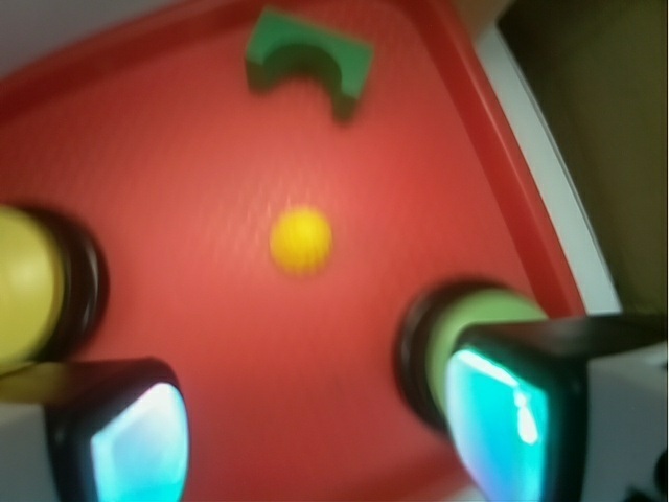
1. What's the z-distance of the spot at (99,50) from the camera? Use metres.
Around 0.175 metres.
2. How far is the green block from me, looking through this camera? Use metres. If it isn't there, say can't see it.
The camera is 0.182 metres from the green block.
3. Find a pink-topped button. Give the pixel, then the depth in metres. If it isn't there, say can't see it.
can't see it
